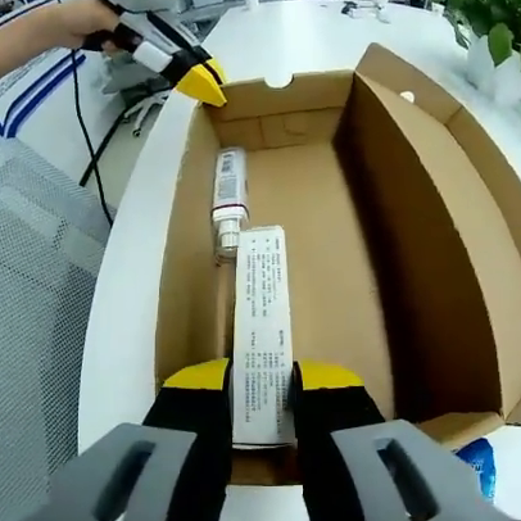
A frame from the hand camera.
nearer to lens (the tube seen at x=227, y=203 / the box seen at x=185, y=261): box
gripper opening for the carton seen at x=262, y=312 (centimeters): 2.7
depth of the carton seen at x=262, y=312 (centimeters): 12.5
